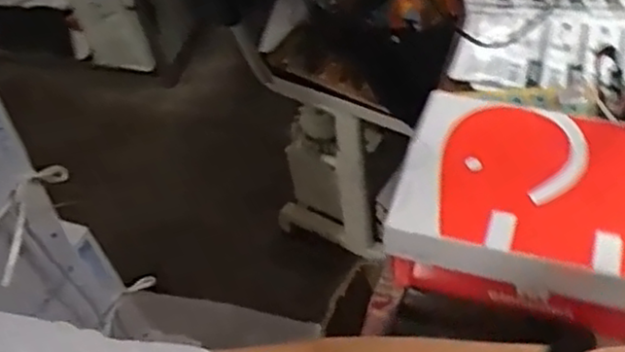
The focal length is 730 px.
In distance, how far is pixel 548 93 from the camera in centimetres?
72.0

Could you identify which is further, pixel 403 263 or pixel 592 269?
pixel 403 263

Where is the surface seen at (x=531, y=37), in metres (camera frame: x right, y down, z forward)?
(0.246, -0.156, 0.804)

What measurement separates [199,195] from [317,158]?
57.2cm

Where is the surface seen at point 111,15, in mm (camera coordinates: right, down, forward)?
(-483, -387, 1794)

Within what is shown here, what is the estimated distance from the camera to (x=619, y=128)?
23.78 inches

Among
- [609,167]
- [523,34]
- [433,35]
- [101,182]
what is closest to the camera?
[609,167]

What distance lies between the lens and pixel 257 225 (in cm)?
173.9

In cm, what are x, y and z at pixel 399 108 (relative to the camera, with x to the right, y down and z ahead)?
(13.7, -10.6, 113.2)

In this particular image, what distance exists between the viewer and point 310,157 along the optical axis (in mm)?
1339

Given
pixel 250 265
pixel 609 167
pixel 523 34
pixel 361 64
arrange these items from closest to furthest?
pixel 609 167 < pixel 523 34 < pixel 361 64 < pixel 250 265

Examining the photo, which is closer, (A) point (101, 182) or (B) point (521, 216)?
(B) point (521, 216)

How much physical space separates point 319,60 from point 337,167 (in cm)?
25.2

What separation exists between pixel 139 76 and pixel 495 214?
152.0 cm

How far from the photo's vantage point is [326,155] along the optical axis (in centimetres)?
129.4

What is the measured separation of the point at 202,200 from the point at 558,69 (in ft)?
3.818

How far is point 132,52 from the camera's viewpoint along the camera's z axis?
1865 mm

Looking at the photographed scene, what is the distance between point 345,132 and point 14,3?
1097mm

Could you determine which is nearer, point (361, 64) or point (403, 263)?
point (403, 263)

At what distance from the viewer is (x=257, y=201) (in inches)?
69.50

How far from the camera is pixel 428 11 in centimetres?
91.9

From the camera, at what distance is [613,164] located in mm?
584

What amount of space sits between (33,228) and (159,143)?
1.179 m
